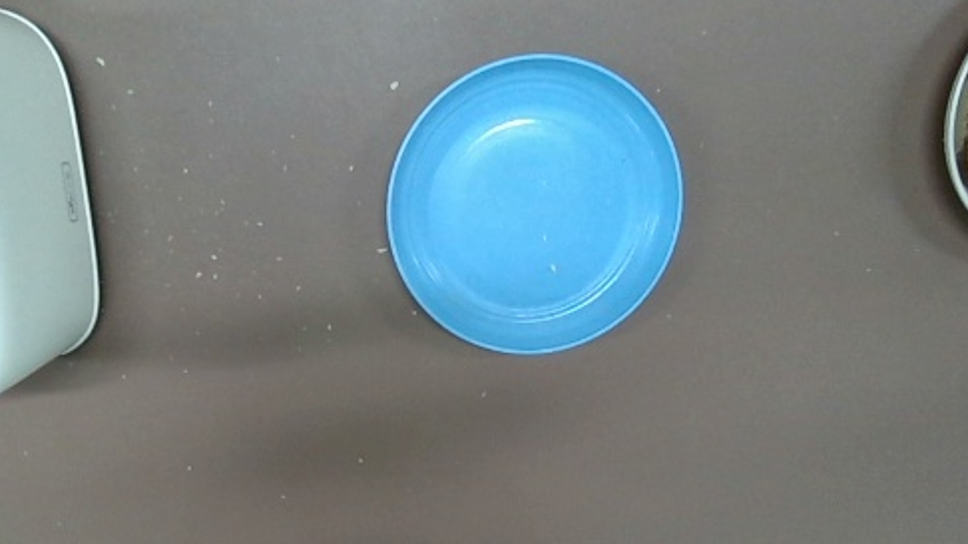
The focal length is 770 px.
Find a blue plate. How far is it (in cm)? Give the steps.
Pixel: (536, 194)
Opposite edges: (534, 56), (534, 353)
Span in the image = 353 - 56 = 297 px
Actual span ~ 19.8 cm
Distance from the camera = focal length * actual span / span in the image = 770 * 19.8 / 297 = 51.3 cm
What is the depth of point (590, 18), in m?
0.505
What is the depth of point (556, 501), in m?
0.605
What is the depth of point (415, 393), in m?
0.579
